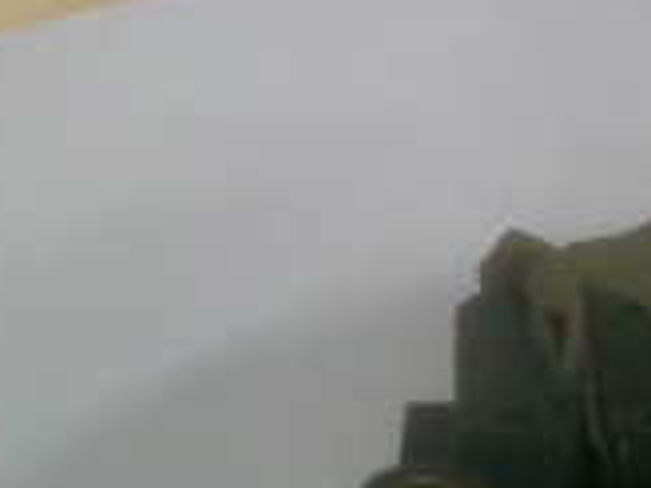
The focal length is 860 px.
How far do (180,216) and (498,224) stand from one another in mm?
76

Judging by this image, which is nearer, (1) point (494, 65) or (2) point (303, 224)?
(2) point (303, 224)

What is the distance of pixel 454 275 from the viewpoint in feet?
0.658

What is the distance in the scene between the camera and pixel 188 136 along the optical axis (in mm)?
227

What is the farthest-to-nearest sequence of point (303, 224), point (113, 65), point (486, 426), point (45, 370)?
point (113, 65)
point (303, 224)
point (45, 370)
point (486, 426)

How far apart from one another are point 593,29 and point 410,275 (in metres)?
0.123

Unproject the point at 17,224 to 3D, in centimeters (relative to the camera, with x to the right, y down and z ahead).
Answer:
(-6.7, -0.4, 20.5)

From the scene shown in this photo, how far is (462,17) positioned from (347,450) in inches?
6.07

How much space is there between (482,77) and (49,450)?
0.506ft

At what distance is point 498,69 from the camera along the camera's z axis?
25.4cm

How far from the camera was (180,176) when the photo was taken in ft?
0.713

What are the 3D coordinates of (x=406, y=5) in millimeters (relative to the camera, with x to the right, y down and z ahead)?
(26, -74, 272)

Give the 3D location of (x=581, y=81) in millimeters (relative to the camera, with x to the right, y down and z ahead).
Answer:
(77, -49, 253)

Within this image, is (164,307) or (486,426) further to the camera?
(164,307)

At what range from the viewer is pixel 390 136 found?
0.231 meters

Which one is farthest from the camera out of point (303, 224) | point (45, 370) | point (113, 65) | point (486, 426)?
point (113, 65)

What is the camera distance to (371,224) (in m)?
0.210

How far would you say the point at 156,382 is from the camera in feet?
0.587

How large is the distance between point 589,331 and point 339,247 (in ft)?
0.353

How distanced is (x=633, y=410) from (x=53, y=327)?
13.6 cm

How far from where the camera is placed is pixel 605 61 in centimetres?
26.1

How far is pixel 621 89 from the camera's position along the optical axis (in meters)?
0.252

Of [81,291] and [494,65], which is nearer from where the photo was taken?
[81,291]
